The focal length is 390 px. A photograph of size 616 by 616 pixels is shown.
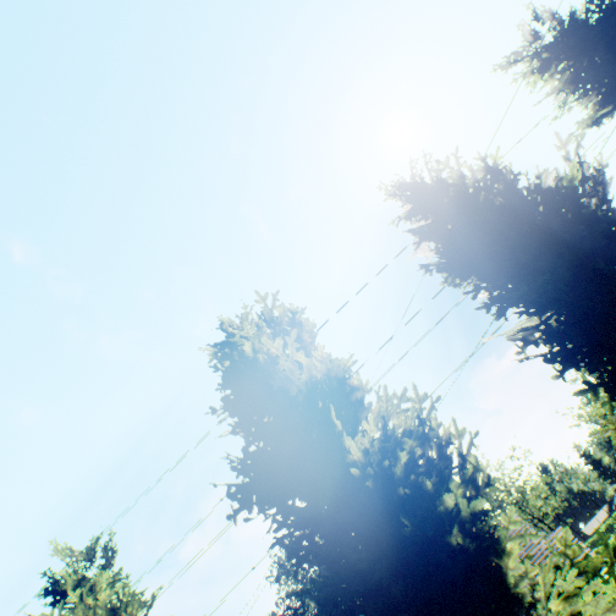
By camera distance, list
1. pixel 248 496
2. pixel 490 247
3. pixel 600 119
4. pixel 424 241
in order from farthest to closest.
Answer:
pixel 600 119, pixel 424 241, pixel 490 247, pixel 248 496

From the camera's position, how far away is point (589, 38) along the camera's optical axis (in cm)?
900

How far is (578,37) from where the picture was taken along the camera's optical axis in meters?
8.63

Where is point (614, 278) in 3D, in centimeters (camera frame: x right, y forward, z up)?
(434, 544, 42)

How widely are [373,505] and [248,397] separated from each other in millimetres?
3499

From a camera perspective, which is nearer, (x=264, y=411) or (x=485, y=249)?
(x=485, y=249)

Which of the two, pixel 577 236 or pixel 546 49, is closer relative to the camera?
pixel 577 236

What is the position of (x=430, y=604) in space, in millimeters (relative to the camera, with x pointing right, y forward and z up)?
(1508, 4806, -3645)

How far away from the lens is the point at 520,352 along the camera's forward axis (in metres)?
7.36

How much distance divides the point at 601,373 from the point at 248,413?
20.2ft

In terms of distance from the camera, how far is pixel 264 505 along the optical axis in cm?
667

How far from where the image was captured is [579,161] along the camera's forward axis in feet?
20.7

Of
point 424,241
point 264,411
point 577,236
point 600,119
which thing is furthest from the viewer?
point 600,119

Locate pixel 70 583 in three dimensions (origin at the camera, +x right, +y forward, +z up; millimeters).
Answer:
(-4595, 7723, -5328)

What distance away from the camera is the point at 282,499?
6.64m

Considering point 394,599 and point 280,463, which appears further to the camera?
point 280,463

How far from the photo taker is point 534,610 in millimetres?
5648

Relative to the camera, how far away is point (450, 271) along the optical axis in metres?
8.17

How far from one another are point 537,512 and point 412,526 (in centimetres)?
8341

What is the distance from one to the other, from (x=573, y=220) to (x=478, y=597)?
17.6ft

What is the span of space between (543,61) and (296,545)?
1232cm

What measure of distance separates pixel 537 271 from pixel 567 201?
1.28 meters

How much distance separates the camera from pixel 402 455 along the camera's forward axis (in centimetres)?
580
